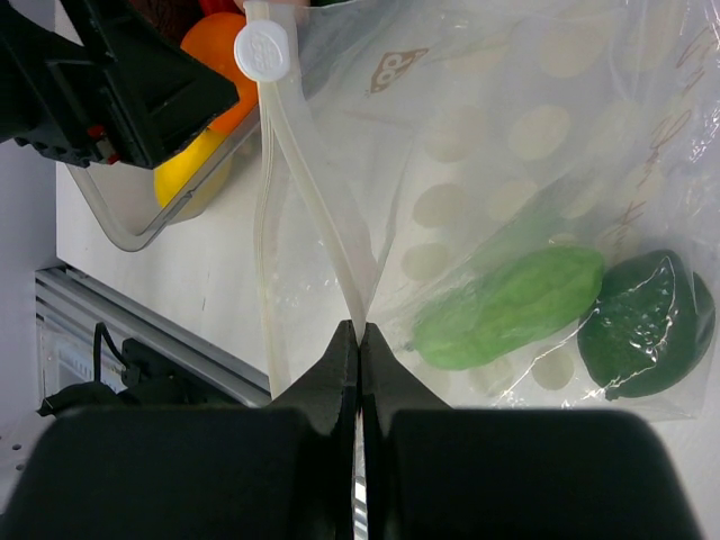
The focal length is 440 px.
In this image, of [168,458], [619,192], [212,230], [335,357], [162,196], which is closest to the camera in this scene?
[168,458]

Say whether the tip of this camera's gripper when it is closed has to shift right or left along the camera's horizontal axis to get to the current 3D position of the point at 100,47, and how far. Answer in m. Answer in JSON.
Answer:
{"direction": "left", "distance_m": 0.112}

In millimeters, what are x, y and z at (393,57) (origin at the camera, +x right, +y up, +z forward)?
(21, 161, 326)

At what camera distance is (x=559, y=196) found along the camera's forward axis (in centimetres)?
29.8

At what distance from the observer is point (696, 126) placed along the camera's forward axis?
0.856ft

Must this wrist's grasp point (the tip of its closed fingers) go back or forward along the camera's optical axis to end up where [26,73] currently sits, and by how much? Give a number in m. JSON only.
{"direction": "forward", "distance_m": 0.040}

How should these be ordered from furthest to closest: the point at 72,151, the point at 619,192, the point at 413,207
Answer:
the point at 413,207 → the point at 619,192 → the point at 72,151

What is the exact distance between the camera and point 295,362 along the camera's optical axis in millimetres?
437

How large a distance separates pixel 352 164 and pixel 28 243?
0.541m

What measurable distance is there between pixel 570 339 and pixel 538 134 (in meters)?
0.141

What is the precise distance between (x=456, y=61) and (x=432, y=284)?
0.164 metres

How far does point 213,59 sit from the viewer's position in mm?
301

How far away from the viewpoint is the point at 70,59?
19.5cm

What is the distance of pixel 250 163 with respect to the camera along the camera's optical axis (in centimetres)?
42.2

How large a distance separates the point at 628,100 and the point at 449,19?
131 mm

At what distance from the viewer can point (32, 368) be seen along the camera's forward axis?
0.692m

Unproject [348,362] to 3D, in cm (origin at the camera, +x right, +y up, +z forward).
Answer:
(-0.4, -2.1, 10.6)

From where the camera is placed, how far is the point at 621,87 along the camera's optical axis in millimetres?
272

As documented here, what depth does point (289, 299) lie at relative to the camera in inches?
16.70

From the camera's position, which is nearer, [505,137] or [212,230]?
[505,137]

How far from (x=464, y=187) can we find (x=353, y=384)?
0.861ft

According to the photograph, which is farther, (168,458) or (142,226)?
(142,226)

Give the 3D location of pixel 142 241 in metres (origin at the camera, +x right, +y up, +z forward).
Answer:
(-0.194, 0.029, 0.383)

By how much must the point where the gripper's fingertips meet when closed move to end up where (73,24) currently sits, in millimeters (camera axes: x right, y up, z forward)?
(-121, 125, 35)

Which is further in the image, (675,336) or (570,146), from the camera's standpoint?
(570,146)

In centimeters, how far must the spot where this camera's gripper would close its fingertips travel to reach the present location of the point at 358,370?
4.6

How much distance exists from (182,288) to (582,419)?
0.523m
